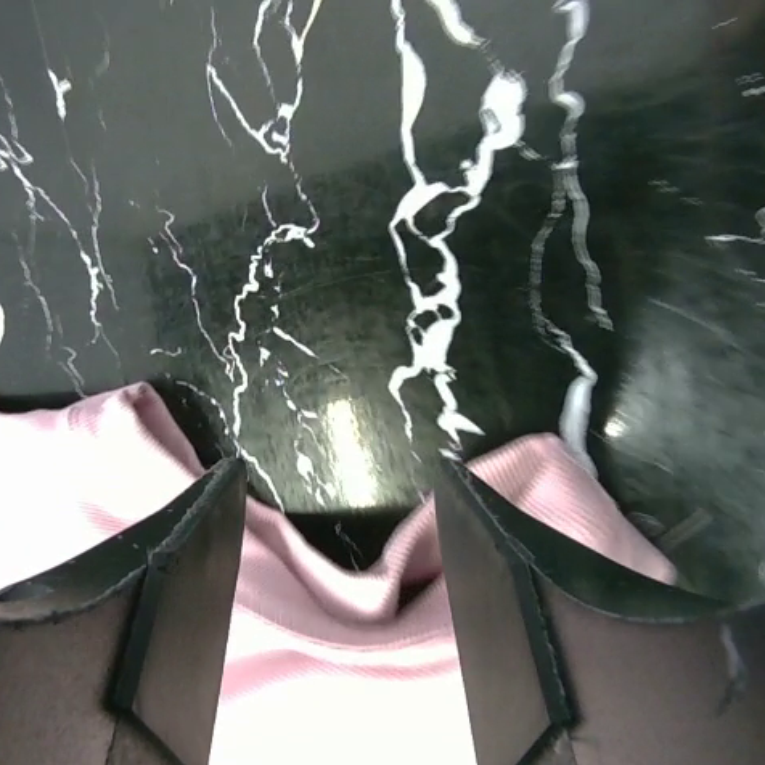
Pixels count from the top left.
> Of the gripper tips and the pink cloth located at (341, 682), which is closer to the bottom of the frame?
the pink cloth located at (341, 682)
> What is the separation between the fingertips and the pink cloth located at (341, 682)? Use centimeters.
10.7 cm
